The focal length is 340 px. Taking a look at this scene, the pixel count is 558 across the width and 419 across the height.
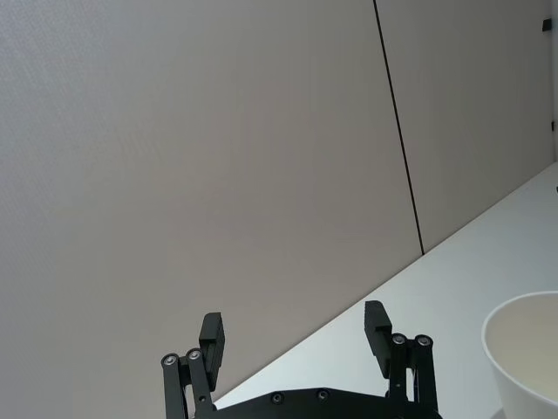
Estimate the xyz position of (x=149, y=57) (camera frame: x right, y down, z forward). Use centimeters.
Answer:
(-11.5, -12.9, 30.0)

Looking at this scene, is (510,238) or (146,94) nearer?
(146,94)

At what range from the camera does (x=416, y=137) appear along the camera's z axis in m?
0.481

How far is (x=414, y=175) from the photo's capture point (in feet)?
1.602

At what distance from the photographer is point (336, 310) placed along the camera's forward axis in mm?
445

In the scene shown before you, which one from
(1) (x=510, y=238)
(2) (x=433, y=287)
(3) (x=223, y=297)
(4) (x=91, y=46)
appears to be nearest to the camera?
(4) (x=91, y=46)

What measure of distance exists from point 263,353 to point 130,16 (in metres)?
0.365

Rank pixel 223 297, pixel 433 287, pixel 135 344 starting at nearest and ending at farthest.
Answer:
pixel 135 344 < pixel 223 297 < pixel 433 287

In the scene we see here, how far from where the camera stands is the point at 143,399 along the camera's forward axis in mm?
332

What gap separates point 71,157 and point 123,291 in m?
0.125

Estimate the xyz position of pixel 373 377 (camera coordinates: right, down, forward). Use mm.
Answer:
(94, 175, 345)

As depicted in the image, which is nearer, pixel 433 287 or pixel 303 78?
pixel 303 78

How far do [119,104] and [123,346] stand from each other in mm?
219

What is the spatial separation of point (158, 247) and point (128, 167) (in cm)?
7.9

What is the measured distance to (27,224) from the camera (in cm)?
27.0

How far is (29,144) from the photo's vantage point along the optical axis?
265mm

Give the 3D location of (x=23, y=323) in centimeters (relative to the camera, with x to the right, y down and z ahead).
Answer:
(-20.9, 9.7, 27.7)

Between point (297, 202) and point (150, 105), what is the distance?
0.184 m

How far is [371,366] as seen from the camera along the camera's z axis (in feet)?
1.174

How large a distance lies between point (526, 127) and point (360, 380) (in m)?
0.557

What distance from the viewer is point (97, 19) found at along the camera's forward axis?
27.7cm

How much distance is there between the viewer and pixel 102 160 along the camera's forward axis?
29.1 centimetres

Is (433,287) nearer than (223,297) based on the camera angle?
No
